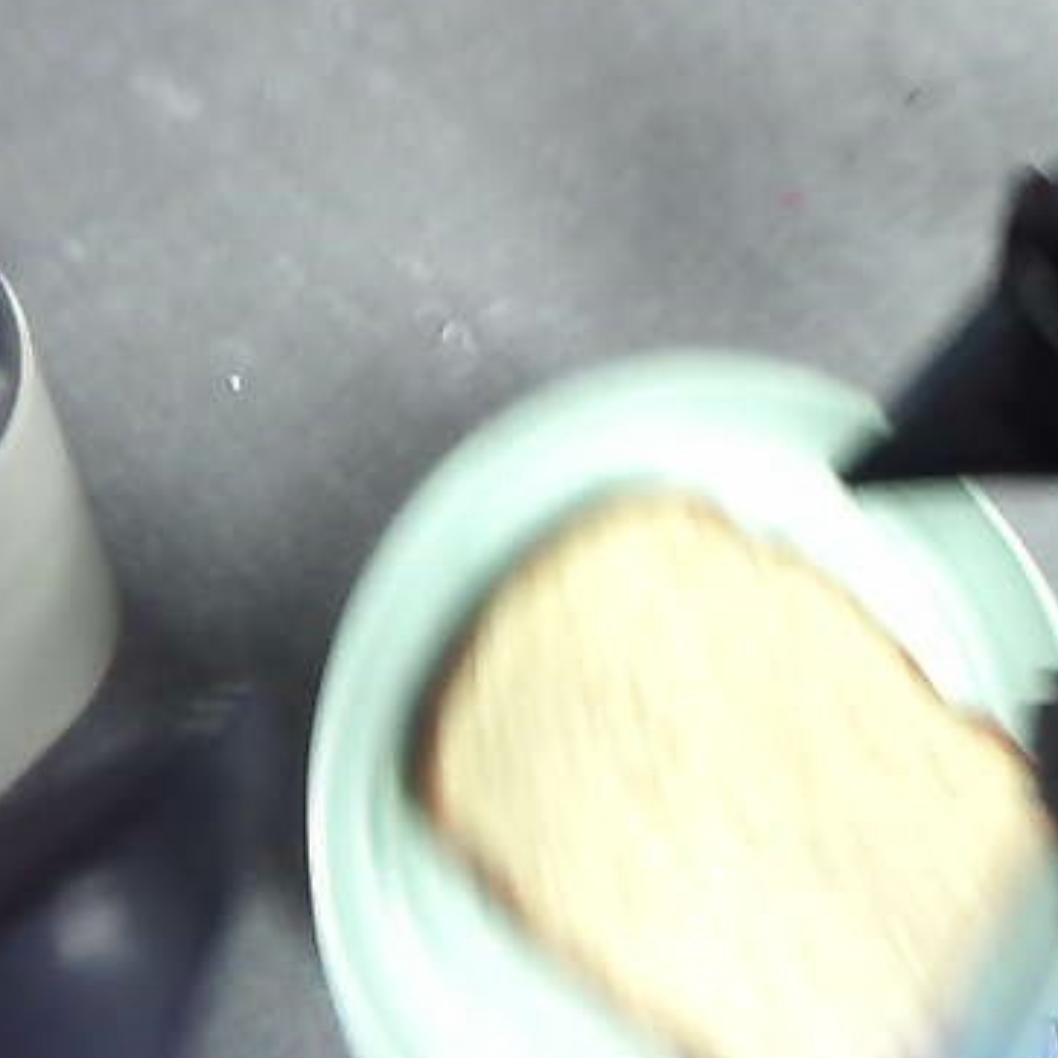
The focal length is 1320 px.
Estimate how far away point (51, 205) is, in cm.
46.7
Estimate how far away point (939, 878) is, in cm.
25.9
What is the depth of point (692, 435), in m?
0.318
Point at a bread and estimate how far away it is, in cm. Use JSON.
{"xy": [683, 756], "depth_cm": 26.2}
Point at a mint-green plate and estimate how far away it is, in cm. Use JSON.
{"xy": [476, 1039], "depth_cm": 26.2}
